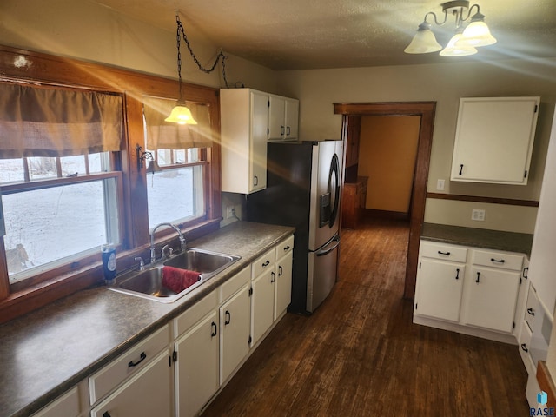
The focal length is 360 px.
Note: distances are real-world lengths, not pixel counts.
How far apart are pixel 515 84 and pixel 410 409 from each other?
2.78 metres

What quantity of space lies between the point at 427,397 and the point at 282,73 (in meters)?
3.32

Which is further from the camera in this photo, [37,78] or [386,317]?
[386,317]

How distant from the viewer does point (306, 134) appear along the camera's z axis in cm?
405

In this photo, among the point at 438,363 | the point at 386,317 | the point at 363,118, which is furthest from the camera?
the point at 363,118

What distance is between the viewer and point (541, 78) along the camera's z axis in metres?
3.08

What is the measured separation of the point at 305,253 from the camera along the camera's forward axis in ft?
11.2

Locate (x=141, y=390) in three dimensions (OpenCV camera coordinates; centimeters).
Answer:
(-62, 83, 167)

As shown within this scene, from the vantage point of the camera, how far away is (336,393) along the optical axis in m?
2.49

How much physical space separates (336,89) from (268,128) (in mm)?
1035

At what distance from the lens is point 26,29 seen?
64.7 inches

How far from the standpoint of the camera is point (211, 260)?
2.65 meters

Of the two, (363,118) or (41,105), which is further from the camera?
(363,118)

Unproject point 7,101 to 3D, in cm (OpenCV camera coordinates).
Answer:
(-117, -47, 158)

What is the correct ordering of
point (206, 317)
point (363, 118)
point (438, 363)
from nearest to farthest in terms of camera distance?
point (206, 317) < point (438, 363) < point (363, 118)

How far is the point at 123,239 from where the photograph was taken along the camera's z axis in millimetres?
2320

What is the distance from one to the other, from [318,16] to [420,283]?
236cm

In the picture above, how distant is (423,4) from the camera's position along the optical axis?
1878 millimetres

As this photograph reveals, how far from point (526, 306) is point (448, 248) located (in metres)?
0.68

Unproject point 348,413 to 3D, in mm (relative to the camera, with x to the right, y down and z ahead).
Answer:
(449, 1299, 2316)

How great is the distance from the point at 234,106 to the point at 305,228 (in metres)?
1.24

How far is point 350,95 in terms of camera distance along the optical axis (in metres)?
3.78

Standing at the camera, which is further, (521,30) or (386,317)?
(386,317)
